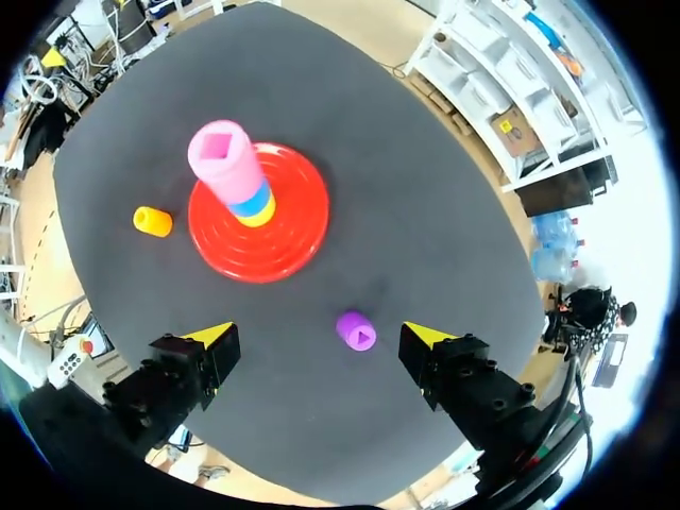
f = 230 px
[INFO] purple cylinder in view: true
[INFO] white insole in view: false
